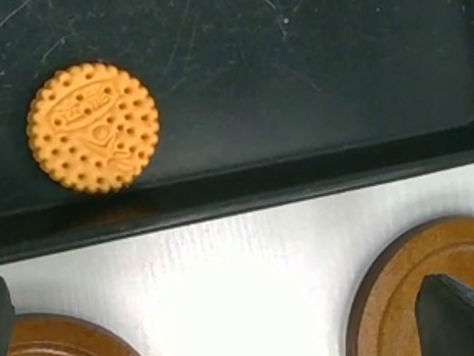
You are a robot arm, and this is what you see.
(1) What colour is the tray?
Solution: Black
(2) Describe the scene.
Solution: A round, golden cookie with small holes and an embossed design lies on a dark, scratched tray. Below the tray is a pale, shiny surface with parts of two round brown objects at the bottom corners. Dark gripper fingers show at the lower left and right edges.
(3) Can you estimate how wide the round cookie at (92, 126) actually is in metres? No need to be exact. Leave out the unit.
Solution: 0.05
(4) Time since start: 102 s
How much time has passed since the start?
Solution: 102 seconds have passed since the start.
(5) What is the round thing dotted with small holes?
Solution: A cookie
